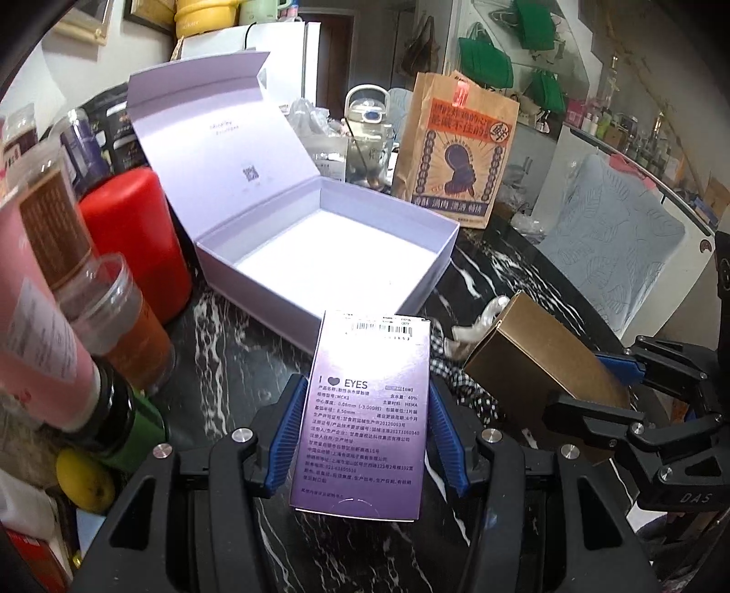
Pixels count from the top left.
**From where this photo was taken, how far away is the point at (199, 293)?**
28.8 centimetres

**How far into the scene is the point at (526, 205), counting from the camera?**
167.4 centimetres

**Tell me: the point at (393, 304) or the red canister at (132, 241), which is nearer the camera?**
The red canister at (132, 241)

**How far into the scene is the point at (601, 255), counting from the camera?**
63.0 centimetres

**Compute the depth of the point at (348, 111) in camera coordinates.**
47.3 centimetres

**From the camera's viewpoint, is the point at (200, 261) closer in than the point at (490, 176)? (yes/no)**
Yes

